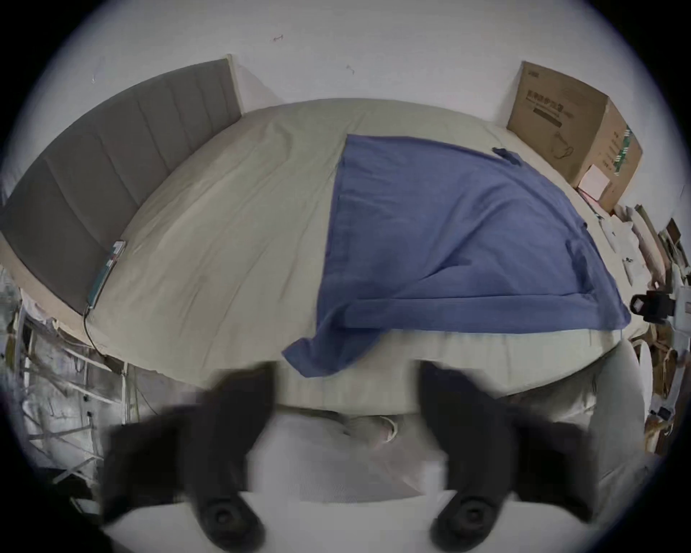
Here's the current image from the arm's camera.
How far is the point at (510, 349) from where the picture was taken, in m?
About 0.156m
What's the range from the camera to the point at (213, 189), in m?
About 0.316m
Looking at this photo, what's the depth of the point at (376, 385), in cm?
About 14.9cm
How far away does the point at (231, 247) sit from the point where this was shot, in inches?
About 9.0in
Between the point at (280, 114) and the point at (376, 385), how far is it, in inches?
About 36.5in
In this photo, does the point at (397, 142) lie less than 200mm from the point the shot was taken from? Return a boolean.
False
